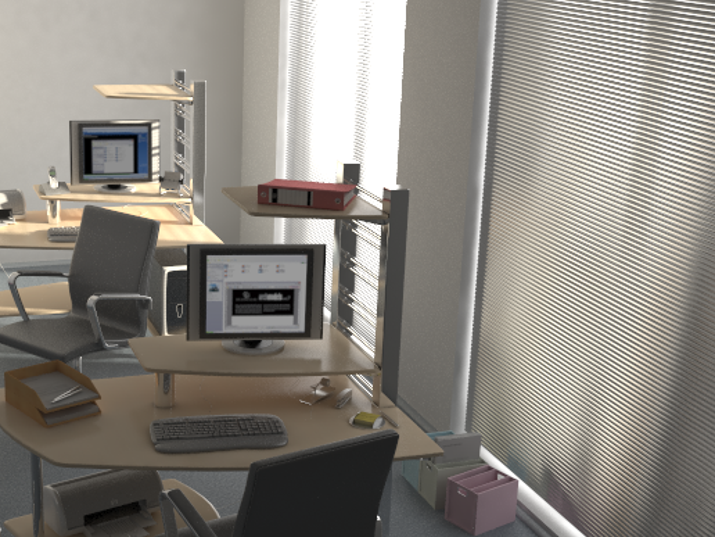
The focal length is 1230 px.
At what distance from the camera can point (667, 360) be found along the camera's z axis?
14.7 ft

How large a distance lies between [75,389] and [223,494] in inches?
49.1

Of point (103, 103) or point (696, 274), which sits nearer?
point (696, 274)

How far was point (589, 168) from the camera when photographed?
4.89 m

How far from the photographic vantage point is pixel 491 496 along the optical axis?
17.1ft

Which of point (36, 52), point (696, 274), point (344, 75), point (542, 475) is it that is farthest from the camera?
point (36, 52)

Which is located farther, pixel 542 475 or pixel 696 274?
pixel 542 475

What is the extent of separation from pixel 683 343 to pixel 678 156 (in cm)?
66

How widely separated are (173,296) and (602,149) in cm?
295

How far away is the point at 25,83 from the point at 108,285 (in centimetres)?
292

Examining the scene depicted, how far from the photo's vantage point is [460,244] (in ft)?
19.1

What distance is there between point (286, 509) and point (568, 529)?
2.06 meters

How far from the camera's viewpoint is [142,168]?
23.4ft

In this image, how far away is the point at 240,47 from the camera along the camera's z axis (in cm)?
883

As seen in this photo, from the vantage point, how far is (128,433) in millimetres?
4266

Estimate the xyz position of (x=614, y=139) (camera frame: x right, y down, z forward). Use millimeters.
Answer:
(968, -487, 4709)

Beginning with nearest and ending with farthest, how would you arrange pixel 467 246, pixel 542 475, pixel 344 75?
pixel 542 475
pixel 467 246
pixel 344 75

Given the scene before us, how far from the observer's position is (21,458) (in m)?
5.69

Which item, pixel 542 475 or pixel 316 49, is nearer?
pixel 542 475

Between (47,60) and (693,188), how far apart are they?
5339 mm

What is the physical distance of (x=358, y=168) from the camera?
4820 mm

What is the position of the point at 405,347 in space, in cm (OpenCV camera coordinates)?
(25, 42, 649)

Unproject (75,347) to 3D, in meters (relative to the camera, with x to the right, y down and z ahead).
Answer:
(-1.30, 0.36, 5.59)
